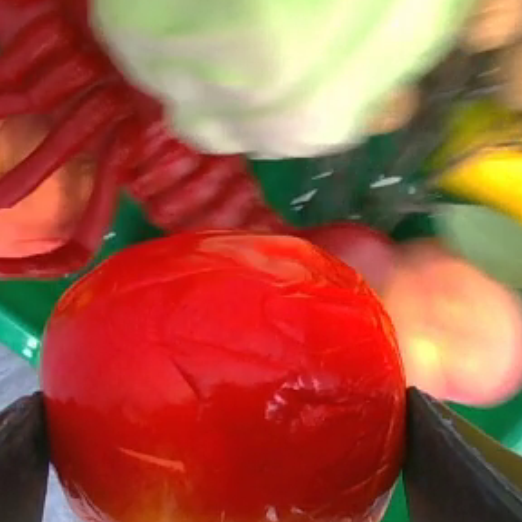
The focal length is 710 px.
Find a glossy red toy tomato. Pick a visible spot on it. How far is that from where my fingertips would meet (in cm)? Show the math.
Where the fingertips would meet: at (227, 409), depth ≈ 14.9 cm
Glossy red toy tomato: at (222, 397), depth ≈ 11.8 cm
Ahead = object depth - fingertip depth = 11.8 - 14.9 = -3.1 cm
Right of the fingertips ≈ -0.1 cm
Down from the fingertips ≈ -0.6 cm
Straight-line distance = √(ahead² + right² + down²) = √((-3.1)² + (-0.1)² + (-0.6)²) = 3.2 cm
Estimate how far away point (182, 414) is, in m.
0.118
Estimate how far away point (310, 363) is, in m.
0.121
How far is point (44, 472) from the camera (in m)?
0.136
